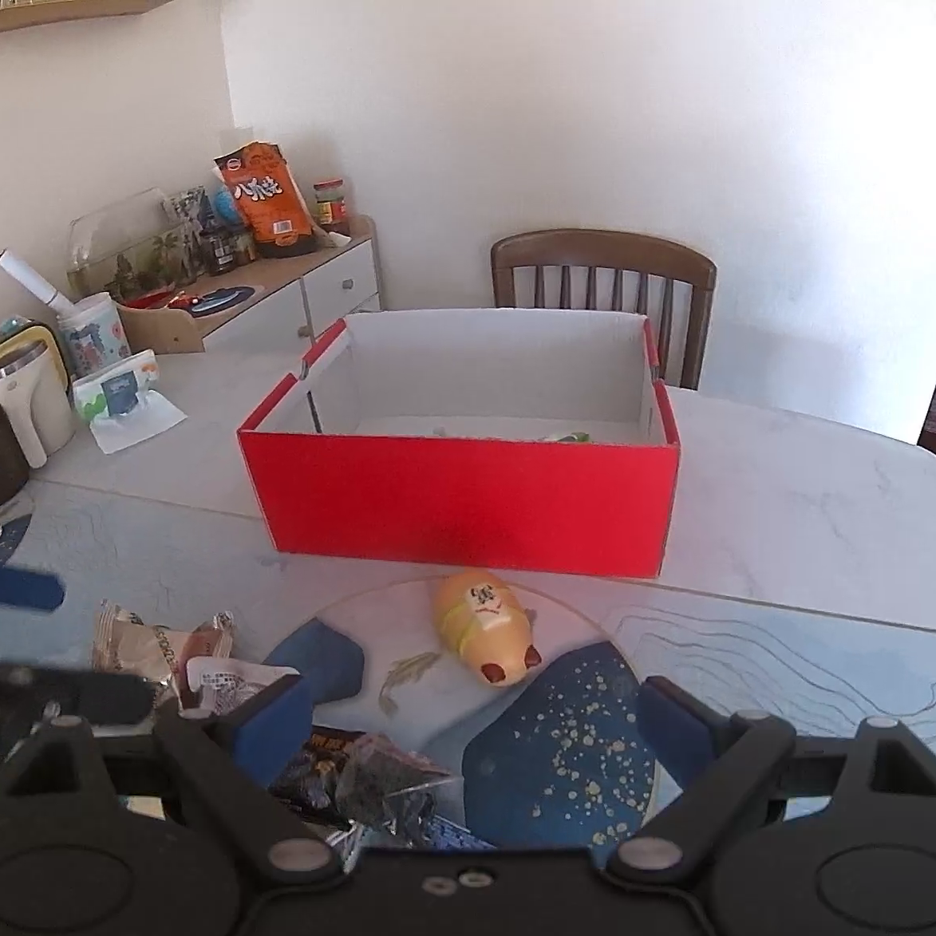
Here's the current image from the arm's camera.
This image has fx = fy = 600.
### Which half of the photo could be discarded by mistake without losing the kettle, left or right?
right

### If this photo were printed on thin paper and held up to a light, would the yellow toy look to the left or right of the kettle when seen from the back?
left

### If you pan a magnifier upward starting at the photo's bottom edge, which of the kettle or the yellow toy does it pass over first?
the yellow toy

### If depth is the z coordinate along the optical axis, pointing away from the lens, is the depth of the kettle lower than that of the yellow toy?
no

### Which word should not go in the gap of 'in real life, the yellow toy is ___ than the red box seen at <408, 444>', smaller or bigger?
bigger

### With y measured upward from the image's bottom edge, is the y of the kettle less than the y of the yellow toy?
no

